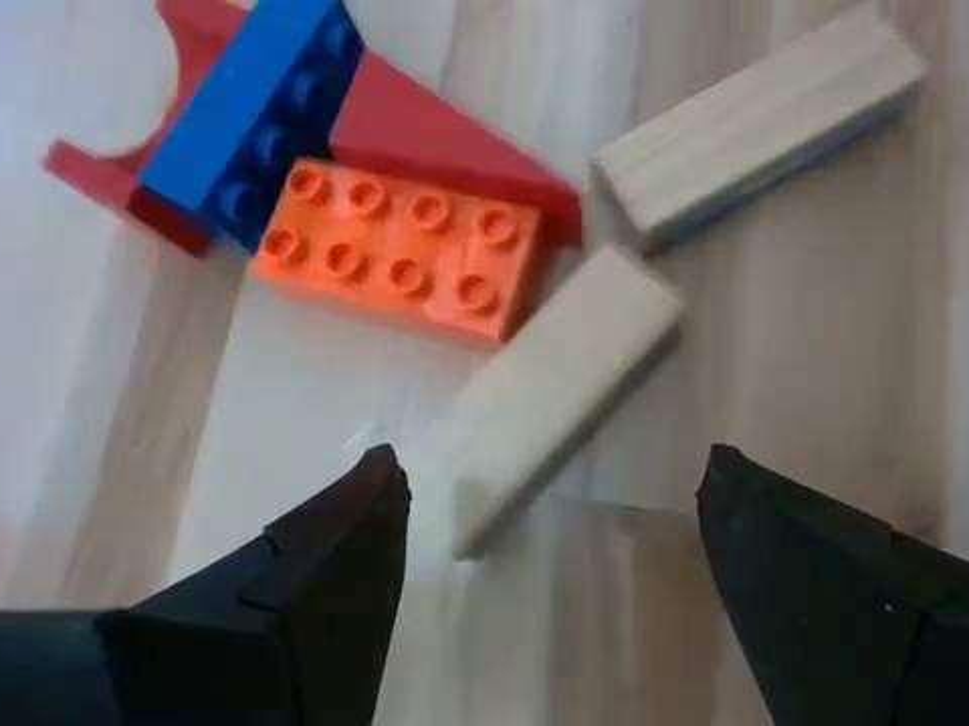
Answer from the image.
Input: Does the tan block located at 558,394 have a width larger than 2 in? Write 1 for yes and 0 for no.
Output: 0
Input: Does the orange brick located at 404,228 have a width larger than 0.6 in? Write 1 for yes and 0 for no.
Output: 1
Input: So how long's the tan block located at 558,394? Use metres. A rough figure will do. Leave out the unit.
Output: 0.07
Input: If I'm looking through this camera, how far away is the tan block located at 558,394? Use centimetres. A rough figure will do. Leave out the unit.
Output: 14
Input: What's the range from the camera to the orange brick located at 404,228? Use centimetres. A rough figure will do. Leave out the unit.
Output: 15
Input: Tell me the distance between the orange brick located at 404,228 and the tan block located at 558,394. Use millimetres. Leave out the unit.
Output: 52
